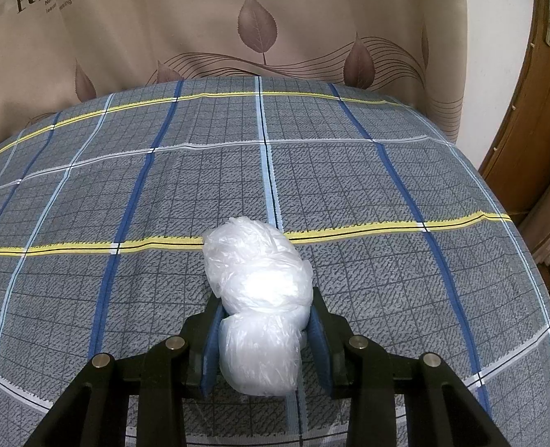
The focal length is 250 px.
Please tell me the depth of point [378, 149] as seen from the camera.
Answer:
Approximately 21.9 cm.
Need depth of point [264, 392] from the camera.
Answer:
Approximately 7.2 cm.
How far is the crumpled white plastic bag at pixel [258, 272] from where the picture was taken?
Answer:
Approximately 9.7 cm.
Give the depth of point [300, 197] relative to the camera.
Answer:
Approximately 17.4 cm.
